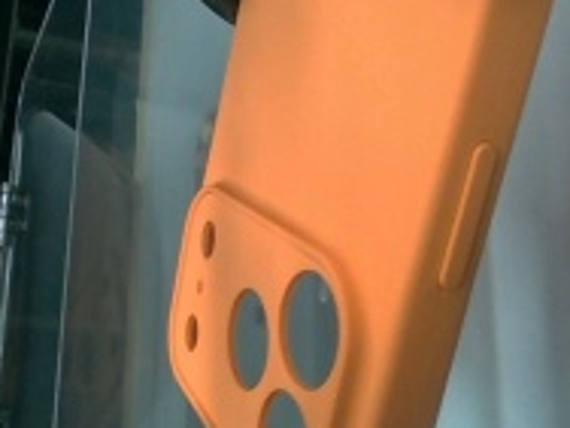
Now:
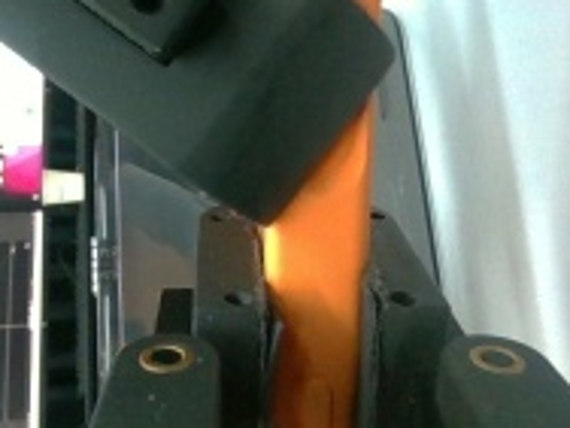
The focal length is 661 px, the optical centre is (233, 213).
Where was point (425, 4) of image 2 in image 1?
out of view
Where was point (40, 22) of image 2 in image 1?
moved
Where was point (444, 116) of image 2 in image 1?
hidden
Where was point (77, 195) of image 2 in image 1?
out of view
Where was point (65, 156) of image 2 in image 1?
out of view
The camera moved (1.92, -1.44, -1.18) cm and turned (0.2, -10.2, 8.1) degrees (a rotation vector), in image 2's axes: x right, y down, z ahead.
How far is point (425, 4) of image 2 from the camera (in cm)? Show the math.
In image 1: out of view, so can't triangulate
Depth by eye ≈ 21.3 cm
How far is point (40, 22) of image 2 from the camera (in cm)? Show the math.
In image 1: it moved, so can't triangulate
Depth by eye ≈ 5.2 cm
